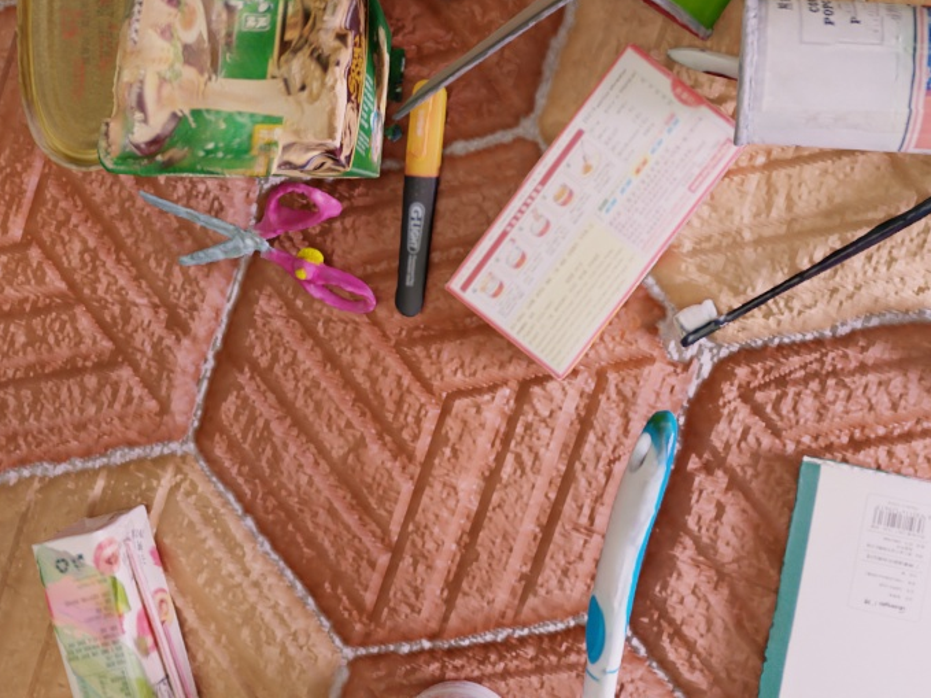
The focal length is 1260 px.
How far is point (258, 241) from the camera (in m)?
0.630
